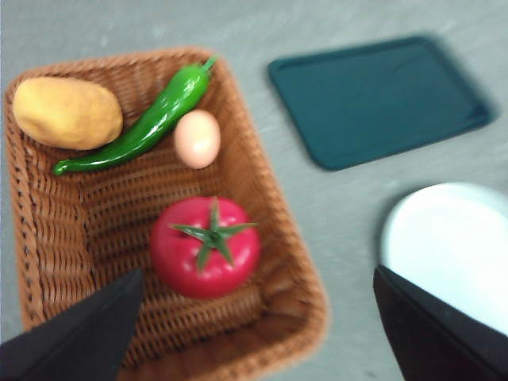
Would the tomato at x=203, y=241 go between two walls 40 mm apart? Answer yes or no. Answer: no
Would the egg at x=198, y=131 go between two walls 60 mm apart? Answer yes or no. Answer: yes
